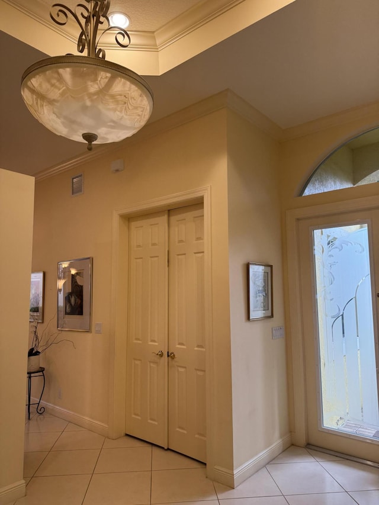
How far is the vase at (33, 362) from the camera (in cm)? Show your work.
Edges: (33, 355), (33, 371)
Real size ~ 18.5 cm
Size in the image = 371 - 355 = 16 px
Focal length ~ 360 px
Depth = focal length * real size / size in the image = 360 * 18.5 / 16 = 416.2 cm
